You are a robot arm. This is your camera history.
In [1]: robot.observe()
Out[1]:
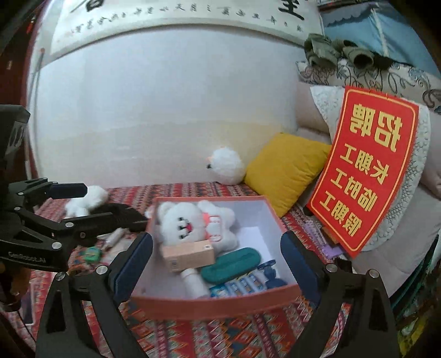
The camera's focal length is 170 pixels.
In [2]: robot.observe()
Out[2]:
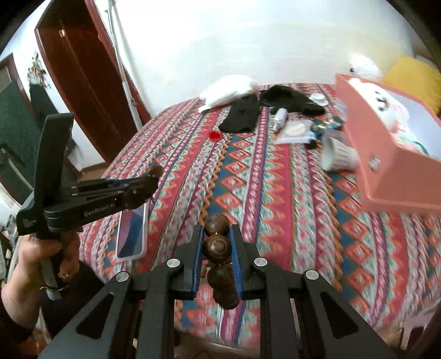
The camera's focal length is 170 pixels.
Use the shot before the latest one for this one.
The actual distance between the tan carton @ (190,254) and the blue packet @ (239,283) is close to 14.3 cm.
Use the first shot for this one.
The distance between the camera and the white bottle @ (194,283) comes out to 34.4 cm.
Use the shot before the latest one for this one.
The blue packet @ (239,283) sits 36.7 cm from the camera.
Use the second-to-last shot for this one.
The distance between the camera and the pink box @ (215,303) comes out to 23.7 cm.
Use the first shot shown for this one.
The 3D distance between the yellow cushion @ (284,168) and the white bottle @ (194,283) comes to 57.4 cm.
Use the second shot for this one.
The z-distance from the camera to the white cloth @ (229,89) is 51.2 cm.
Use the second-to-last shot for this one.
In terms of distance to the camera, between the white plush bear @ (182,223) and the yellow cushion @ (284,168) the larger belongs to the yellow cushion.
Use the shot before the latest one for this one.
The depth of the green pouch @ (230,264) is 39.2 cm.
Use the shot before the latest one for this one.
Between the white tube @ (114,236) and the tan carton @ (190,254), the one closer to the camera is the tan carton.
